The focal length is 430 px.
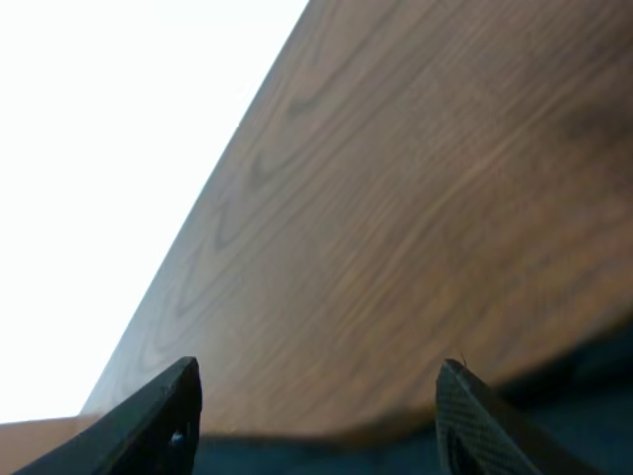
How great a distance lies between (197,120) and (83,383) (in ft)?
2.725

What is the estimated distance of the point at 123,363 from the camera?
771mm

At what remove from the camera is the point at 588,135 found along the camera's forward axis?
154 mm

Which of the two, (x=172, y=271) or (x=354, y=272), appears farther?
(x=172, y=271)

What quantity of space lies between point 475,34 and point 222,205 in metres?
0.307

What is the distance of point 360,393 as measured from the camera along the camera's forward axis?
0.239 metres

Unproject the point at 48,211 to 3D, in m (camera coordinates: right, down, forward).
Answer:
(-0.300, -0.029, 0.478)

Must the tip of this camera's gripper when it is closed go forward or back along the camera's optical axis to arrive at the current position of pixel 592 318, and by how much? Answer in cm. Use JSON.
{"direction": "forward", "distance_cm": 5.1}

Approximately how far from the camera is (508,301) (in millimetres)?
173

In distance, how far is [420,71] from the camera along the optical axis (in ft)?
0.751

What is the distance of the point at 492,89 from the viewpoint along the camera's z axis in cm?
19.0

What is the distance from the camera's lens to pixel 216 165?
1.543 feet

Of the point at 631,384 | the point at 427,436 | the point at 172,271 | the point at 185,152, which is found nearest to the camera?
the point at 631,384

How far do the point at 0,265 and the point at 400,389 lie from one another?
1.811 ft

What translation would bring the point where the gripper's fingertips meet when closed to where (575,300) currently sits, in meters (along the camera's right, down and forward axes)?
(0.092, -0.012, 0.057)

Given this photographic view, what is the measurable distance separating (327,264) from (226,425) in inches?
8.00

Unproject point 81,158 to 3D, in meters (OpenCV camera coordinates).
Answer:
(-0.234, -0.078, 0.424)

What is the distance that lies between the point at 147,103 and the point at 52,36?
0.086 metres

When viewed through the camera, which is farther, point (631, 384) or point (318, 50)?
point (318, 50)

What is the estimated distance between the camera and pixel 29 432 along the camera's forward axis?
1.125 meters

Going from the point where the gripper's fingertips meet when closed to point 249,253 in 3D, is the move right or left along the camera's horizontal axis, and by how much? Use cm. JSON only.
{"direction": "left", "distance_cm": 5.9}

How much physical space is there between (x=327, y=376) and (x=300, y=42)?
256 mm

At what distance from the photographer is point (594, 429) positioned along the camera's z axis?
0.142 m

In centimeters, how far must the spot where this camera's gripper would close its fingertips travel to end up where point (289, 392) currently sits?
22.0

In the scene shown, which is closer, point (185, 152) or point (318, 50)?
point (318, 50)

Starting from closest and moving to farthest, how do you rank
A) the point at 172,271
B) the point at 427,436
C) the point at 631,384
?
1. the point at 631,384
2. the point at 427,436
3. the point at 172,271

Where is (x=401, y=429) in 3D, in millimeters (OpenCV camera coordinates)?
(42, 96, 213)
